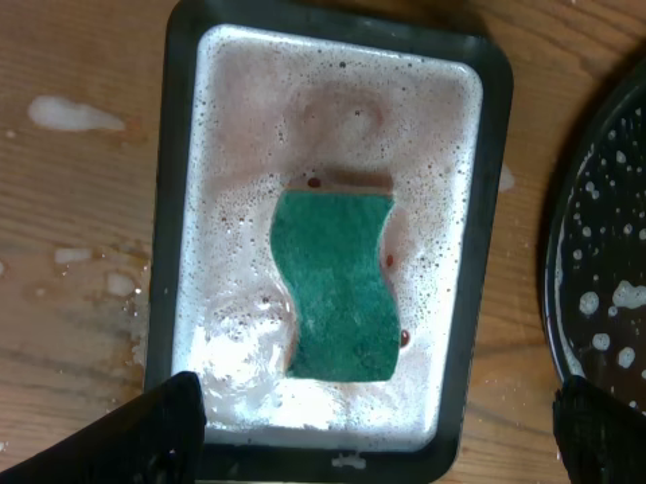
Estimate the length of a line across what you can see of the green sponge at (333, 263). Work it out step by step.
Physical span ≈ 11.2 cm
Edges: (330, 193), (340, 381)
Span in the image = √((340 - 330)² + (381 - 193)²) = 188 px
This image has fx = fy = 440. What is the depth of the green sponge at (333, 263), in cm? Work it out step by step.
Distance from the camera = focal length · physical span / span in the image = 440 · 11.2 / 188 = 26.2 cm
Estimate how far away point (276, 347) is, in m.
0.276
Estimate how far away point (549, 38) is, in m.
0.286
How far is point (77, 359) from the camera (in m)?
0.270
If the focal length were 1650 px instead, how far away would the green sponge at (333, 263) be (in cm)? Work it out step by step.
Distance from the camera = focal length · physical span / span in the image = 1650 · 11.2 / 188 = 98.3 cm
